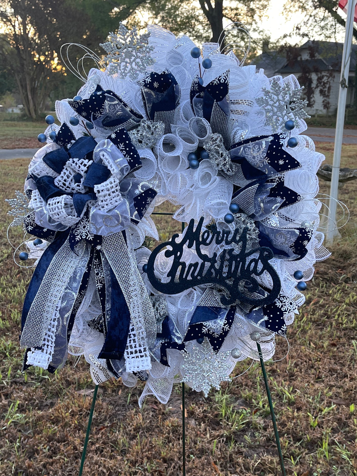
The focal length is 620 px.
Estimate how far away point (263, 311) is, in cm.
110.0
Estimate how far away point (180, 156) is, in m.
1.099
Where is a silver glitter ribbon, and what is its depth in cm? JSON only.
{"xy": [131, 286], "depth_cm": 103.8}
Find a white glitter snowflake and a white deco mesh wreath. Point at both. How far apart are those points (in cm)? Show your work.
White glitter snowflake: at (205, 367), depth ≈ 111.7 cm
White deco mesh wreath: at (192, 201), depth ≈ 111.5 cm
Offset across the image ≈ 30.3 cm
Depth offset = 111.7 - 111.5 = 0.2 cm
Straight-line distance = sqrt(offset across the image^2 + depth offset^2) = sqrt(30.3^2 + 0.2^2) = 30.3 cm
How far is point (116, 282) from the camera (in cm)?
103.8
